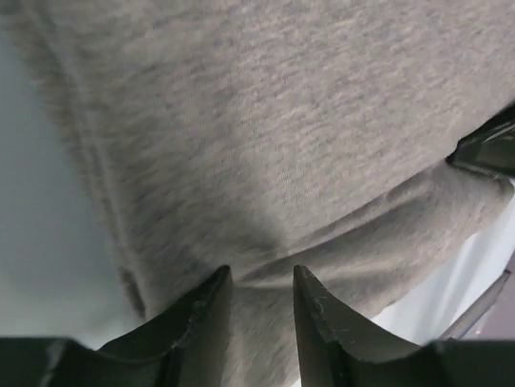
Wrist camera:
Report the depth value at the grey cloth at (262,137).
12.2 cm
Give the horizontal offset in the image from the fingertips to the grey cloth.
0.2 cm to the right
